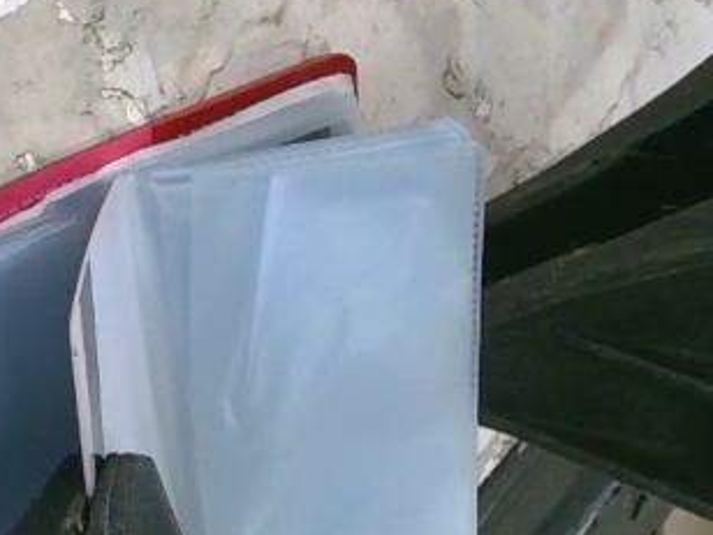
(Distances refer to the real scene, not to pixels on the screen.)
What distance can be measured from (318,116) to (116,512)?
0.113 metres

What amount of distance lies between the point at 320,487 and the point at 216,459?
19 millimetres

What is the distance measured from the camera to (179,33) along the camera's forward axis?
176 millimetres

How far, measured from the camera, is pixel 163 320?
6.67 inches

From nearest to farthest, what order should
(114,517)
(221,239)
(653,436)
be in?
(114,517), (221,239), (653,436)

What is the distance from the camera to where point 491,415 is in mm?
197

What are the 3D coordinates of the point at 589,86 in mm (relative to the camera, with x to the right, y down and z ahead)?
(70, -55, 338)

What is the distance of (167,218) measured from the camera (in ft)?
0.551

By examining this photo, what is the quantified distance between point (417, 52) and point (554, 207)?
0.061 metres

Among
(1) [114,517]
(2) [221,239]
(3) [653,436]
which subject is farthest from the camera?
(3) [653,436]

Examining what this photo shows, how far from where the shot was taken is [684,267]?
174 mm

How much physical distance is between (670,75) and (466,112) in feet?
0.523

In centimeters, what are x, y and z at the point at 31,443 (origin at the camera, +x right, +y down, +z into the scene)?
(-4.8, 2.6, 14.2)

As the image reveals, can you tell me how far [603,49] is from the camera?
0.344 meters

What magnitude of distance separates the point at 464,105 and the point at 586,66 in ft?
0.265

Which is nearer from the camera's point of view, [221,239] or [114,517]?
[114,517]

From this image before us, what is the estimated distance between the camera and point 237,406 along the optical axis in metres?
0.177

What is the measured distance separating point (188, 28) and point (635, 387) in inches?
4.02

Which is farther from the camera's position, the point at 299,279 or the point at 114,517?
the point at 299,279

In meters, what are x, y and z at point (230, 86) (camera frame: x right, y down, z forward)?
(-0.024, -0.033, 0.189)

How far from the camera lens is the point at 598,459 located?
0.195 meters

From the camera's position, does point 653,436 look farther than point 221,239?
Yes

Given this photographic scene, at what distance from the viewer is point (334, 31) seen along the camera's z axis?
0.215 meters
